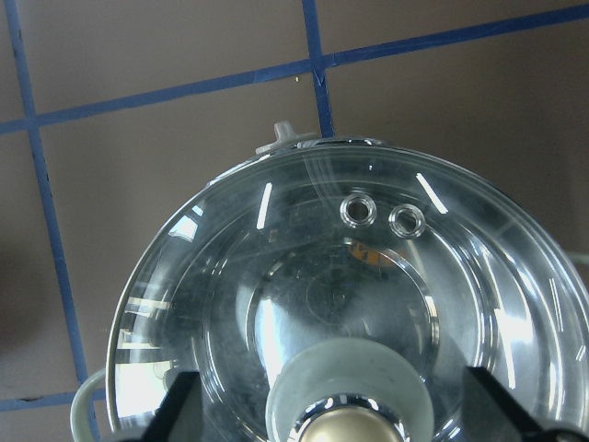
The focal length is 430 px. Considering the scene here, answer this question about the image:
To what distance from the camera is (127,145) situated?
34.9cm

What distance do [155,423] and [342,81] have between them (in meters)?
0.281

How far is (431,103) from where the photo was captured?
32.6cm

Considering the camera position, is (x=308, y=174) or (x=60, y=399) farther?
(x=60, y=399)

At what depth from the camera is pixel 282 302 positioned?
263 millimetres

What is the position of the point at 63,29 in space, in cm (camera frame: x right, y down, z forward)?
(-19.5, -15.5, 34.8)

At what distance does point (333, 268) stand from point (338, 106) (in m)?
0.139

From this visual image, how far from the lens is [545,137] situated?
1.052 feet

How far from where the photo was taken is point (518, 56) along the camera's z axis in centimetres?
31.9

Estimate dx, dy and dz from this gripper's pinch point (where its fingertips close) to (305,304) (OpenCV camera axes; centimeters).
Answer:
(-0.8, -0.7, 10.3)

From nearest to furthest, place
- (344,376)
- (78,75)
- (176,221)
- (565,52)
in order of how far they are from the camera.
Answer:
(344,376)
(176,221)
(565,52)
(78,75)

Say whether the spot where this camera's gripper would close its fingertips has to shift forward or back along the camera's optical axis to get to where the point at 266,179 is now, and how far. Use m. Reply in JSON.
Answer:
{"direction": "forward", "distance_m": 0.056}

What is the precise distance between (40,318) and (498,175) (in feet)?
1.298

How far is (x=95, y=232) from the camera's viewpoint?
35.6 cm

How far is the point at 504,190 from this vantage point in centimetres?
32.5

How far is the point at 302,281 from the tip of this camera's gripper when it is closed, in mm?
104

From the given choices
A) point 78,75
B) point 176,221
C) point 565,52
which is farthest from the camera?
point 78,75

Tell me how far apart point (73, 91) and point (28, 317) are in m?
0.196

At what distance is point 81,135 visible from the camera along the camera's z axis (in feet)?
1.154

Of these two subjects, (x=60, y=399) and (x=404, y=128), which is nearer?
(x=404, y=128)

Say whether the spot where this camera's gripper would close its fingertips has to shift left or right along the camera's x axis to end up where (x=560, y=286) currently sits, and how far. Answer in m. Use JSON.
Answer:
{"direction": "right", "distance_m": 0.115}

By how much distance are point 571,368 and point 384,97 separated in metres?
0.218

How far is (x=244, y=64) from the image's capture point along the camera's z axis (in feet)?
1.105

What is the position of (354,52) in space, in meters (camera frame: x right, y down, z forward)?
(0.042, -0.128, 0.329)

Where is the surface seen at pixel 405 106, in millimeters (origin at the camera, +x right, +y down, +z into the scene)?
(81, -86, 328)

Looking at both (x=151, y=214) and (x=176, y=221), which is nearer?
(x=176, y=221)

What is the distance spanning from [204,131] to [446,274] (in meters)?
0.214
